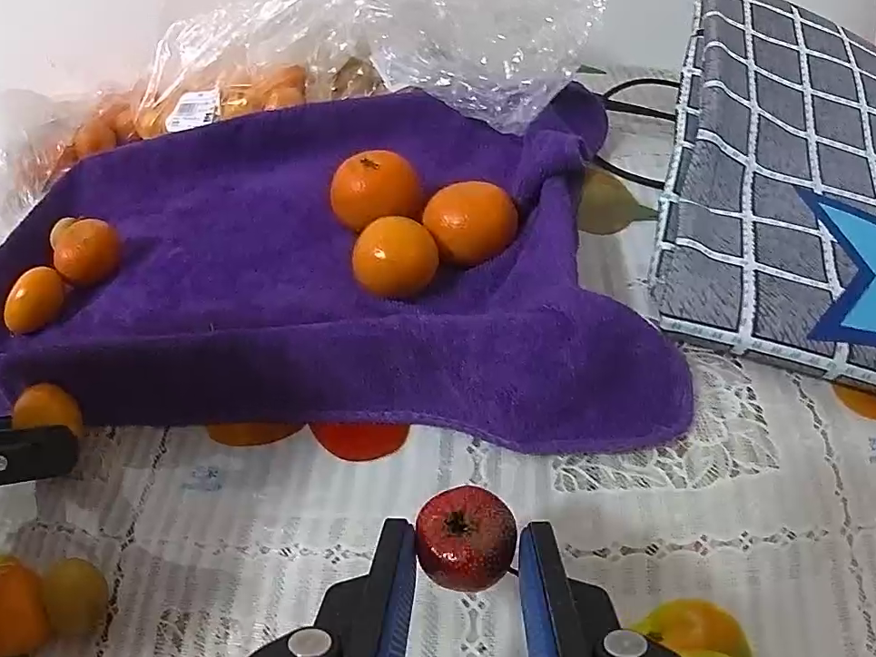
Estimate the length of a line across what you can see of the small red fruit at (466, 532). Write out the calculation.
Real size ~ 2.3 cm
Edge pixels: (466, 485), (466, 592)
Apparent size = 592 - 485 = 107 px
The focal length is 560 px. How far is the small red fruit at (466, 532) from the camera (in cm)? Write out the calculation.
Depth = focal length * real size / apparent size = 560 * 2.3 / 107 = 12.0 cm
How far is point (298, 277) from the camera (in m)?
0.240
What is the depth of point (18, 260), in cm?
25.9
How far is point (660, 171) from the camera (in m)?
0.289
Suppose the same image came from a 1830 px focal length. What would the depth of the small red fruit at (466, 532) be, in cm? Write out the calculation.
Depth = focal length * real size / apparent size = 1830 * 2.3 / 107 = 39.3 cm
